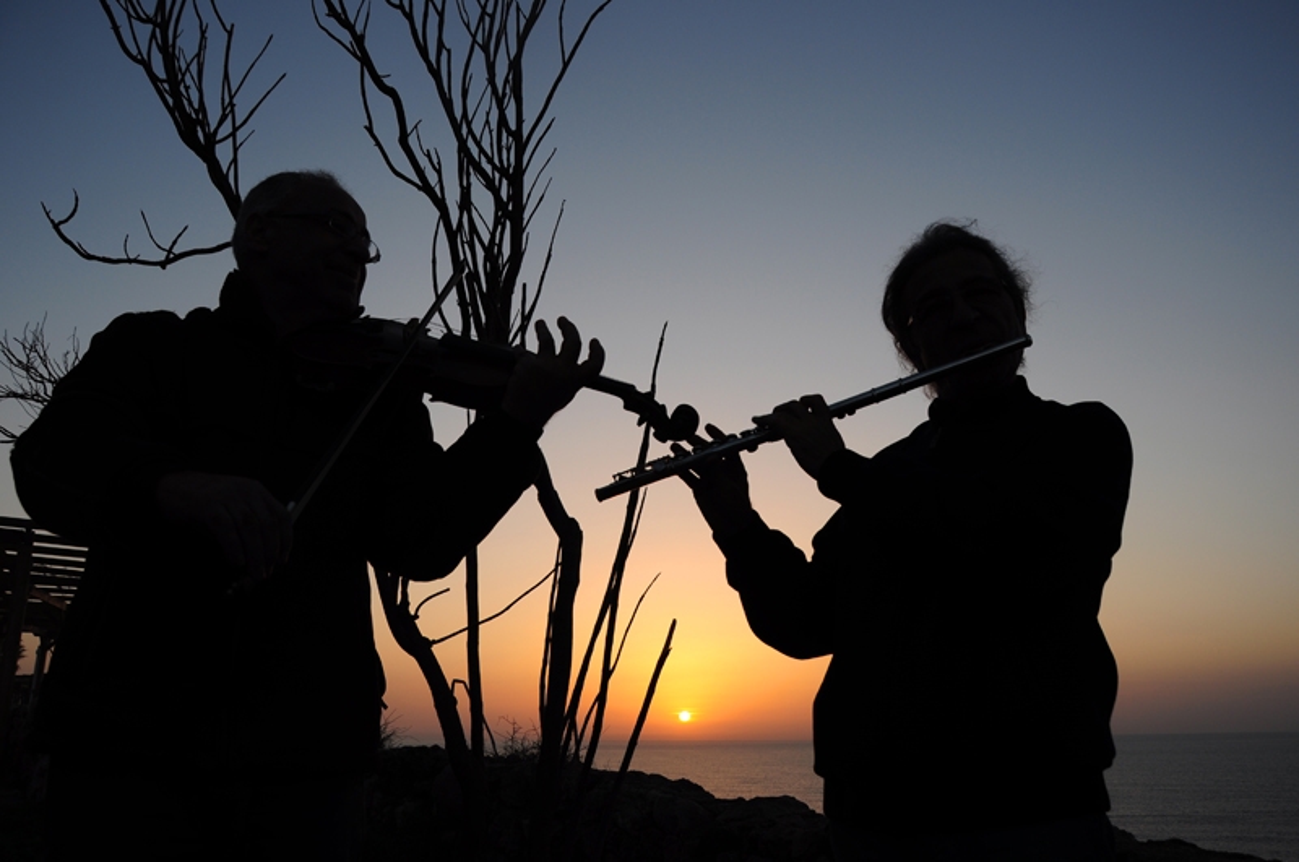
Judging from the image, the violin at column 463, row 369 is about 1.8 ft long.
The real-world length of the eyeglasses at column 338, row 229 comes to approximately 0.5 ft.
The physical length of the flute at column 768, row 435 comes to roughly 2.2 ft.
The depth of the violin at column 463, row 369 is 5.3 ft.
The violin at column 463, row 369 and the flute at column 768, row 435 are 1.5 ft apart.
